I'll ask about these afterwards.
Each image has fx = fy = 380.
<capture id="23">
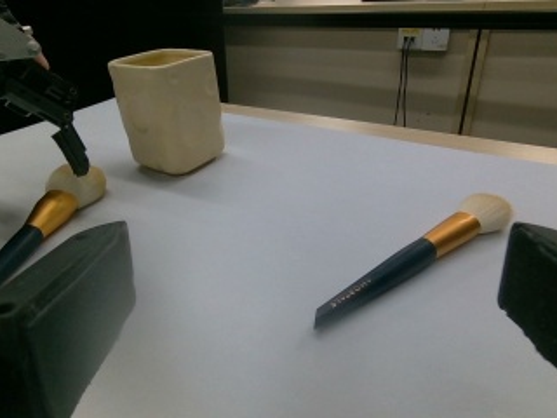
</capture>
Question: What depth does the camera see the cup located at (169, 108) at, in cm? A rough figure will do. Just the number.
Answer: 34

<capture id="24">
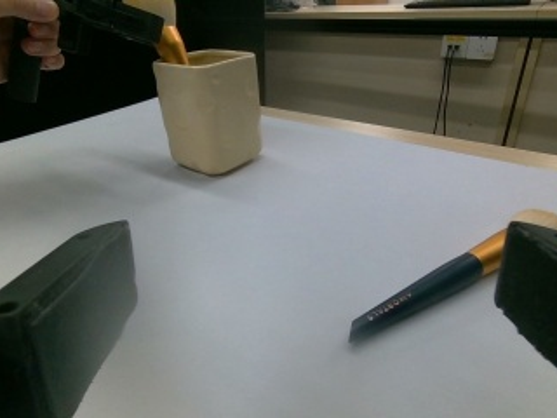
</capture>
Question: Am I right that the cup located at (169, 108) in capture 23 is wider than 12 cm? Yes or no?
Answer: No.

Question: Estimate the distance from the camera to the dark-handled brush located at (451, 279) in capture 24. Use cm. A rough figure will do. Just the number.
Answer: 22

